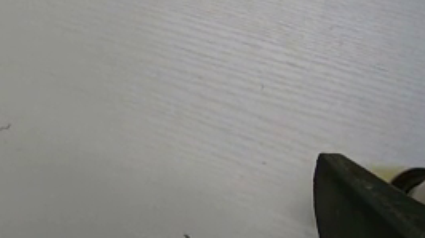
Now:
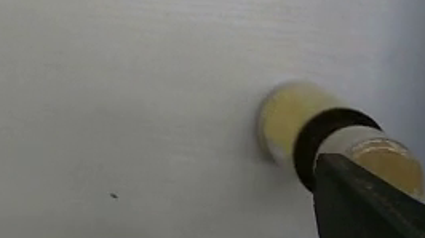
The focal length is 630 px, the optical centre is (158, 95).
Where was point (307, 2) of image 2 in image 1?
[383, 98]
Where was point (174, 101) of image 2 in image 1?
[256, 162]
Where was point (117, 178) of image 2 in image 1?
[193, 220]
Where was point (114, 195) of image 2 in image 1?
[187, 236]
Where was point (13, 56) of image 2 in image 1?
[123, 97]
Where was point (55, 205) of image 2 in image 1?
[132, 235]
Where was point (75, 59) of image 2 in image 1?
[177, 109]
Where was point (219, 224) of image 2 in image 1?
out of view
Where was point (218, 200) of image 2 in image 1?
out of view
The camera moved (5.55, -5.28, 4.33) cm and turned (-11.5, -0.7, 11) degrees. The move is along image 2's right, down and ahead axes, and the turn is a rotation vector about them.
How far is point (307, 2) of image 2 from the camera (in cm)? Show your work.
Match in image 1: (383, 98)
Lens distortion: small
Corrected for the turn = (383, 98) rotated by (11.5, 0.7, -11) degrees = (382, -75)
Shift in y = -75 - 2 = -77 px
Pixels from centre = -75 - 95 = -170 px
Depth = (focal length * move down - pixels from centre * move ahead) / shift = (630 * (-5.28) - (-170) * 4.33) / (-77) = (-3326.4 - (-736.1)) / (-77) = -2590.3 / (-77) = 33.6 cm
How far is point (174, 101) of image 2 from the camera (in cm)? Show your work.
Match in image 1: (256, 162)
Lens distortion: small
Corrected for the turn = (256, 162) rotated by (11.5, 0.7, -11) degrees = (263, 15)
Shift in x = 263 - 174 = 89 px
Pixels from centre = 263 - 158 = 105 px
Depth = (focal length * move right - pixels from centre * move ahead) / shift = (630 * 5.55 - 105 * 4.33) / 89 = (3496.5 - 454.65) / 89 = 3041.85 / 89 = 34.2 cm
